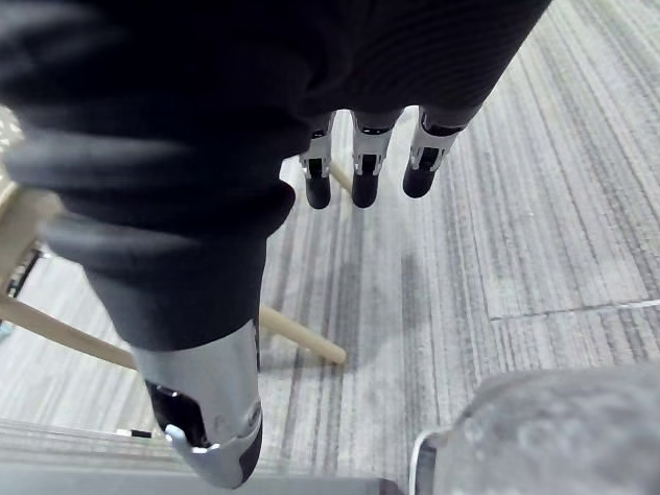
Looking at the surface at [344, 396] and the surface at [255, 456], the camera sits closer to the surface at [255, 456].
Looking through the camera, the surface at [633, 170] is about 38.4 cm away.
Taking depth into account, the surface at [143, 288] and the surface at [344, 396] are 46.4 cm apart.
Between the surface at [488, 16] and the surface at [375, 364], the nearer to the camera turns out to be the surface at [488, 16].
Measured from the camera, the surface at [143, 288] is 5.3 cm away.
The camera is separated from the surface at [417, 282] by 48.4 cm.
